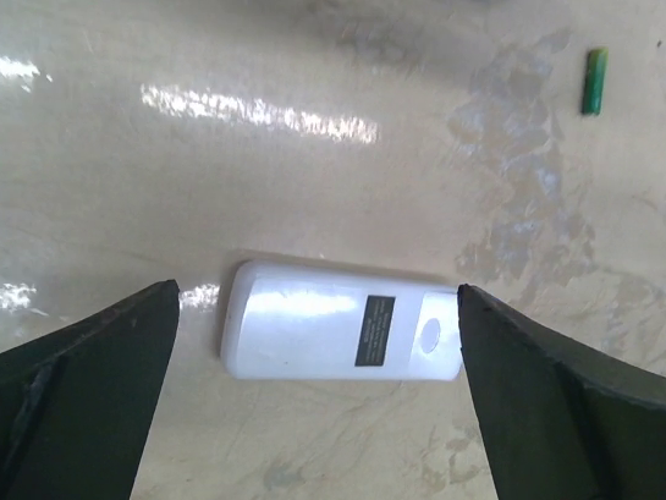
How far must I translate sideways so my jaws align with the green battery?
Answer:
Right: 177 mm
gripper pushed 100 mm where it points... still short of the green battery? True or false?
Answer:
True
